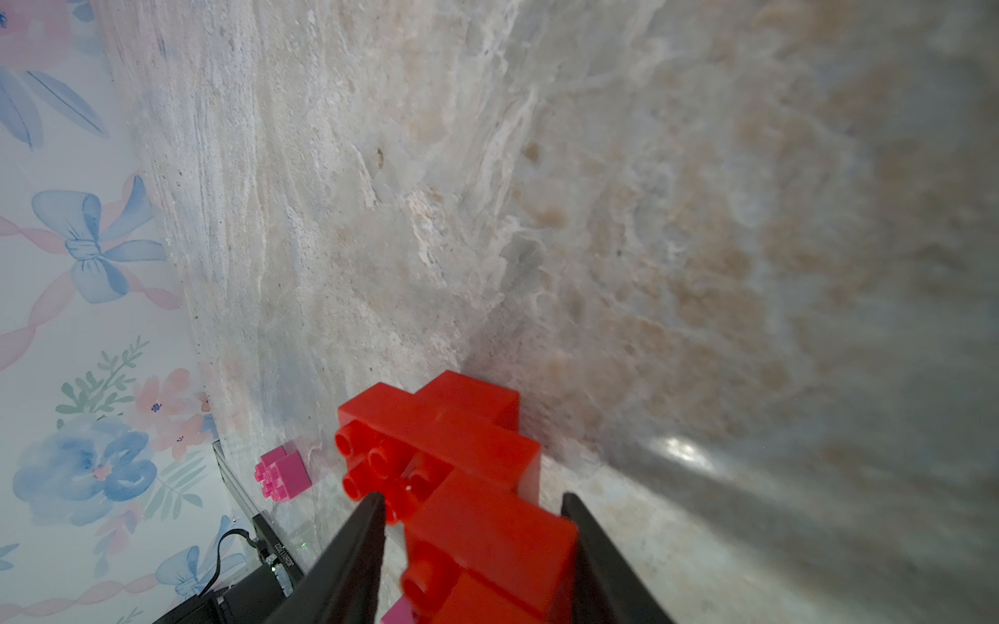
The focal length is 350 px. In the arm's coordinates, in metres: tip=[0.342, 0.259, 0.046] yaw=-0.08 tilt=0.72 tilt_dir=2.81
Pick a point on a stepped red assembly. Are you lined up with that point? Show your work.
Stepped red assembly: at (460, 431)
Where the gripper would land if lowered straight down: (543, 449)
Error right in the image ≈ -0.009 m
Error up in the image ≈ 0.019 m
Image right, in the arm's axes = (cos(yaw), sin(yaw)) = (cos(-0.08), sin(-0.08)) = (0.997, -0.080)
Image up, in the arm's axes = (-sin(yaw), cos(yaw)) = (0.080, 0.997)
Move = error right × image right + error up × image up = -0.009 × (0.997, -0.080) + 0.019 × (0.080, 0.997) = (-0.007, 0.020) m
New position = tip + move = (0.342, 0.259) + (-0.007, 0.020) = (0.335, 0.279) m
Distance to move = √((-0.007)² + 0.020²) = 0.021 m
Lined up (within 0.02 m)? 0.021 ≥ 0.02, so no
